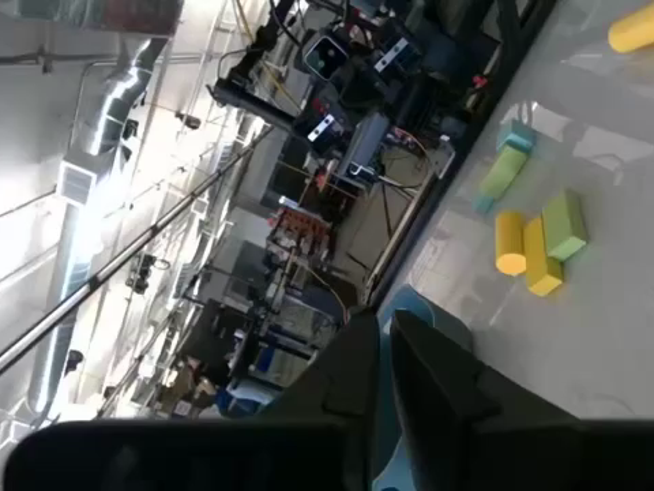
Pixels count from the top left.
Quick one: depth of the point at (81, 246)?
365 centimetres.

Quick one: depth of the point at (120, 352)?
428 centimetres.

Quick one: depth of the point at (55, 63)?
307 centimetres.

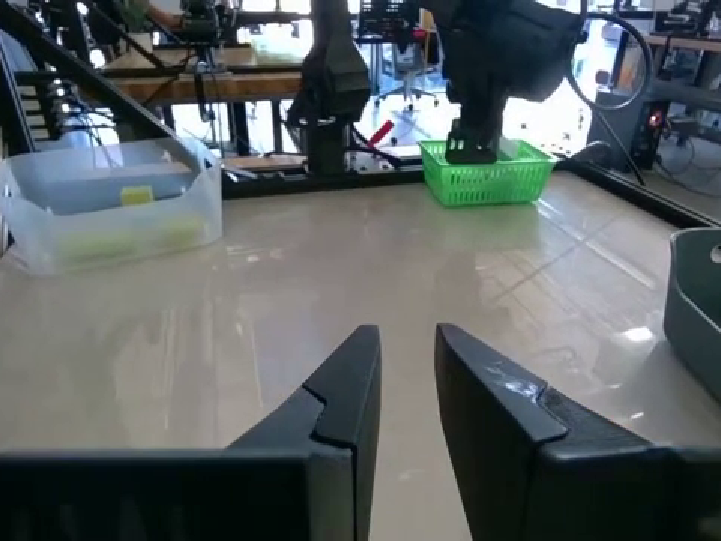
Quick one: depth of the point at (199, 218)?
49 centimetres.

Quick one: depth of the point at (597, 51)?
409 centimetres.

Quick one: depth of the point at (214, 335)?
37 centimetres.

